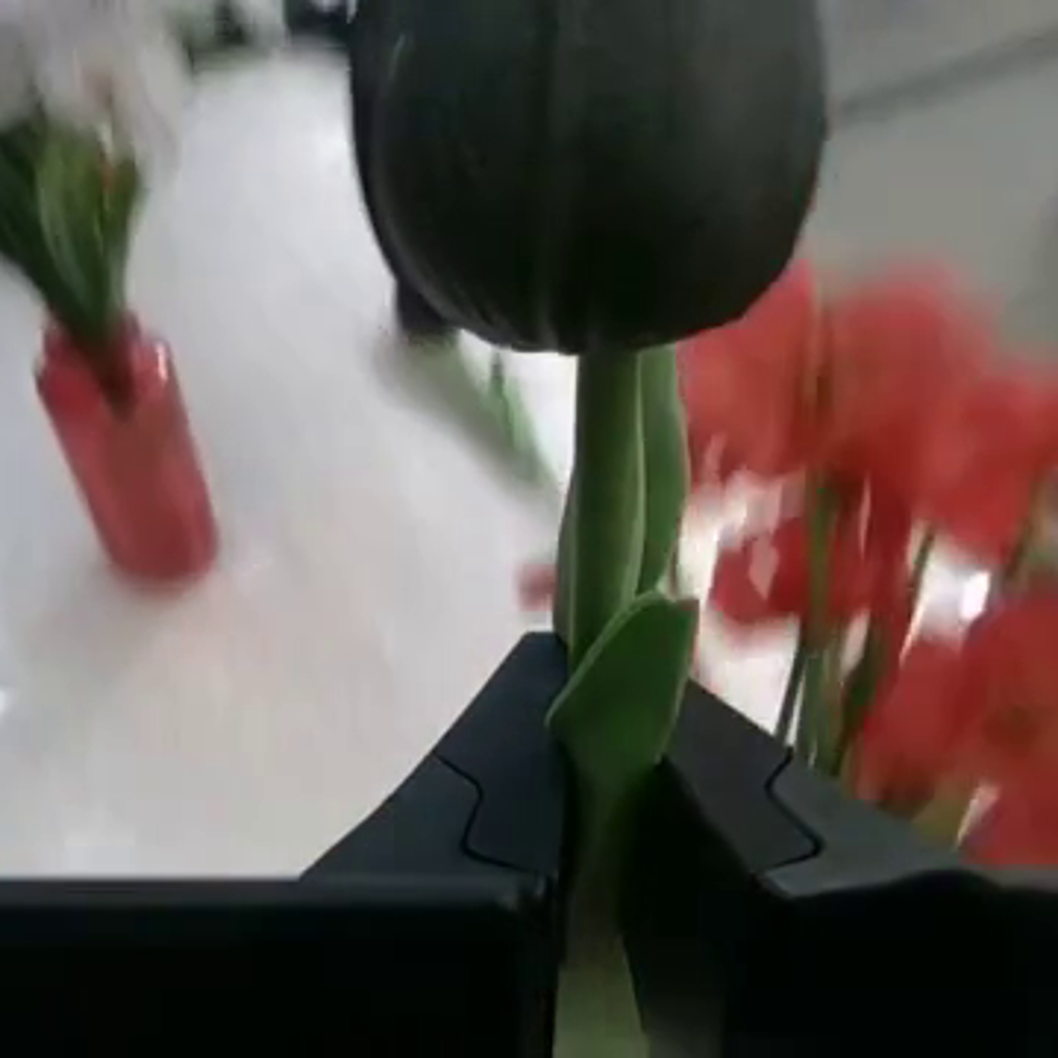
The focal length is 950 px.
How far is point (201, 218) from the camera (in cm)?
64.7
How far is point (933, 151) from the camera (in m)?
2.49
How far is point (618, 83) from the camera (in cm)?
6.7
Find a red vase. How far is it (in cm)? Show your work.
Location: (116, 409)
Edges: (68, 467), (190, 433)
Size in the image = √((190 − 68)² + (467 − 433)²) = 127 px
Physical size ≈ 5.0 cm
Distance = focal length × physical size / size in the image = 950 × 5.0 / 127 = 37.4 cm
